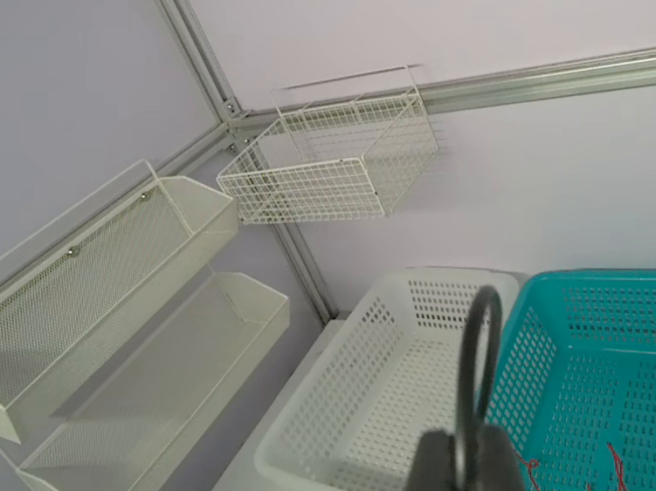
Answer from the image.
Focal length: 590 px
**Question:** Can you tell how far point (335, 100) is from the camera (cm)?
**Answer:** 88.7

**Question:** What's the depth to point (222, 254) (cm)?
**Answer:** 105.6

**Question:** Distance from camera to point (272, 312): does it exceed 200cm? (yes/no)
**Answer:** no

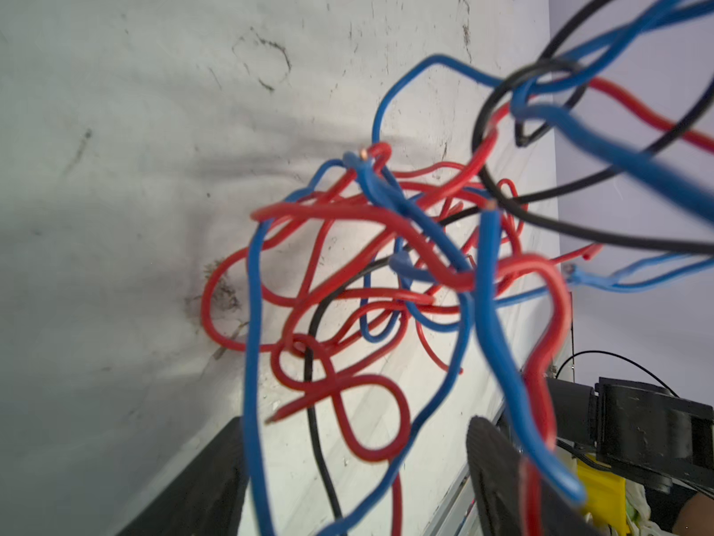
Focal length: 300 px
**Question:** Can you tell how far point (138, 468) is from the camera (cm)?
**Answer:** 9.1

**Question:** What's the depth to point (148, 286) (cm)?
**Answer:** 9.3

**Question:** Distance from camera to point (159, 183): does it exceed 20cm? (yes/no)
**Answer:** no

